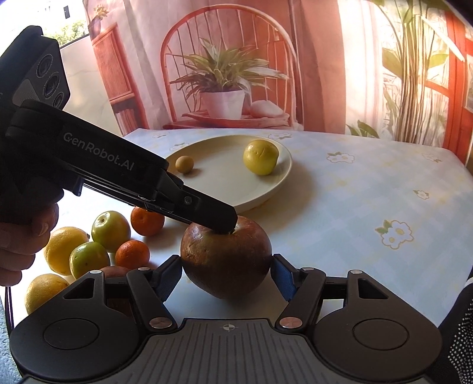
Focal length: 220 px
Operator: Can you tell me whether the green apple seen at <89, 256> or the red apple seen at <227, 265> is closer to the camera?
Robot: The red apple.
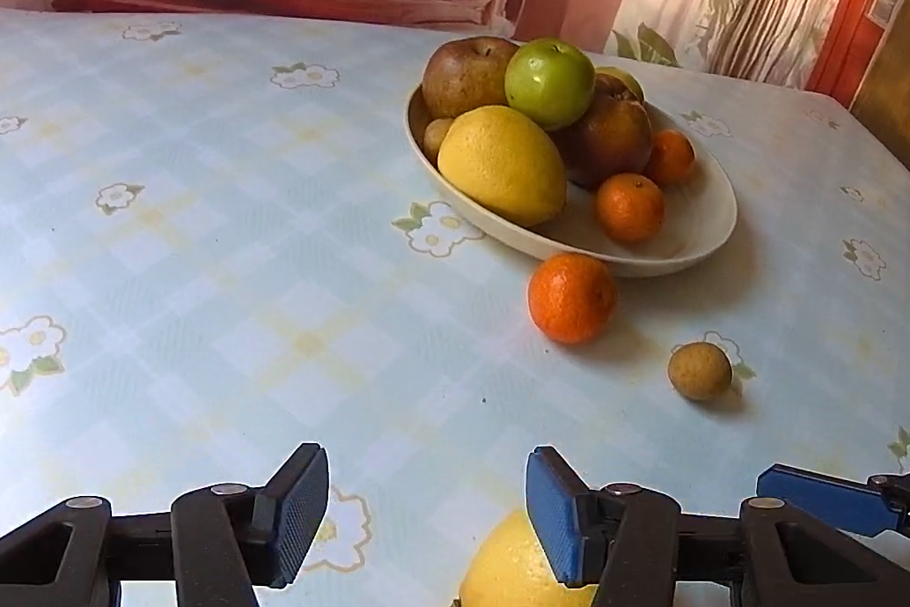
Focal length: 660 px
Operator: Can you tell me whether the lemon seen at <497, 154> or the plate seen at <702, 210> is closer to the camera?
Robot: The lemon.
